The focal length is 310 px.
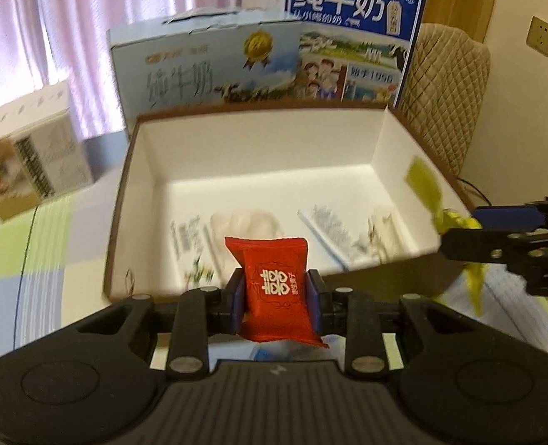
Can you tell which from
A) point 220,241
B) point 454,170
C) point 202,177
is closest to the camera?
point 220,241

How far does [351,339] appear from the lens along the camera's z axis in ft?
0.241

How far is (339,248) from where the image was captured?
0.356 metres

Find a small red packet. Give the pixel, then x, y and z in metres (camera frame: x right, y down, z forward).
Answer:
(275, 290), at (0.001, 0.030, 0.135)

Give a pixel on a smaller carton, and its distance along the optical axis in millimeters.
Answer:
(23,147), 306 millimeters

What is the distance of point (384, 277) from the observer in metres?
0.241

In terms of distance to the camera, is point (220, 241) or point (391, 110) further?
point (391, 110)

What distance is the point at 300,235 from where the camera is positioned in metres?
0.384

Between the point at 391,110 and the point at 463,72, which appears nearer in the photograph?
the point at 391,110

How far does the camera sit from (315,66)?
48.6 cm

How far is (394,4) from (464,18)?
417 millimetres

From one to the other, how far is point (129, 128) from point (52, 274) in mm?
222

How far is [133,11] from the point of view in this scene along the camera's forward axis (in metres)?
0.975

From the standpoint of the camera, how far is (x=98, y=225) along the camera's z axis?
1.218 ft

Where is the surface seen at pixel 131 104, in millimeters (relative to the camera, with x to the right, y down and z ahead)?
(-189, -152, 356)

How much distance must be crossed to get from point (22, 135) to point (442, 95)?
2.869 feet

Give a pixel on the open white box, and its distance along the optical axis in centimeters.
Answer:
(261,168), 44.2 centimeters

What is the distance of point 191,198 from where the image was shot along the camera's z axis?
0.413m

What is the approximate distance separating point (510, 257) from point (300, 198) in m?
0.321

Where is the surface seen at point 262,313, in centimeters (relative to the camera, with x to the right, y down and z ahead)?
(-0.5, 3.9, 13.0)
